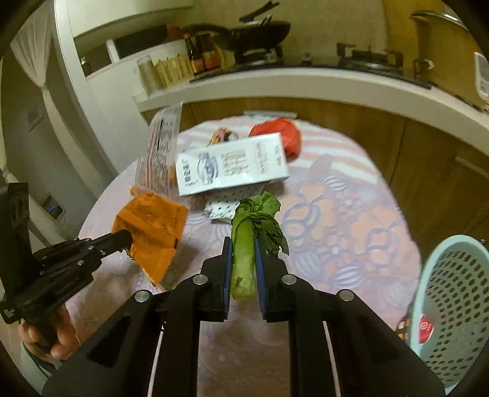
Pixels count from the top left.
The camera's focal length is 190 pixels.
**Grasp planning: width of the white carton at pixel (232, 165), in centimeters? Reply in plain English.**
The true width of the white carton at pixel (232, 165) is 5.6 centimeters.

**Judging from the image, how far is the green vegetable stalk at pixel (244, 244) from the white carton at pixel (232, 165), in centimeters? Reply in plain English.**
The segment joining the green vegetable stalk at pixel (244, 244) and the white carton at pixel (232, 165) has a length of 12.4 centimeters.

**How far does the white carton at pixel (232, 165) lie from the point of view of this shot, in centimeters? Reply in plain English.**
Measured from the camera, the white carton at pixel (232, 165) is 21.6 centimeters away.

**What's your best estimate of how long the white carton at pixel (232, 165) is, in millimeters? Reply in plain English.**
Judging from the image, the white carton at pixel (232, 165) is about 132 millimeters long.

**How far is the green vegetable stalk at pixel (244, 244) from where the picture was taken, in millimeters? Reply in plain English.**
The green vegetable stalk at pixel (244, 244) lies at roughly 112 millimeters from the camera.

